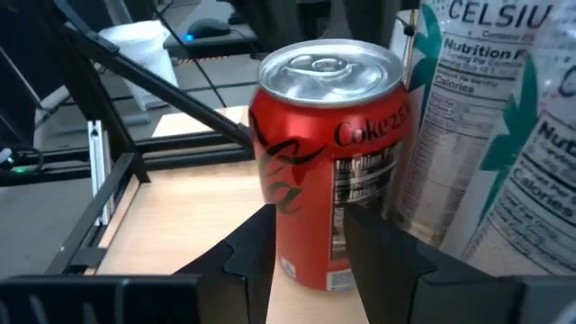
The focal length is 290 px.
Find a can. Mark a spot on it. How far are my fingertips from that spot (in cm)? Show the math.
Where the fingertips would meet: at (313, 213), depth ≈ 10.9 cm
Can: at (324, 171), depth ≈ 11.1 cm
Ahead = object depth - fingertip depth = 11.1 - 10.9 = 0.2 cm
Right of the fingertips ≈ 0.4 cm
Down from the fingertips ≈ -1.6 cm
Distance = √(ahead² + right² + down²) = √(0.2² + 0.4² + (-1.6)²) = 1.7 cm
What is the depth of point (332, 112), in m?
0.10
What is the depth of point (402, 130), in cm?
11.5
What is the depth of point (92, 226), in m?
0.20
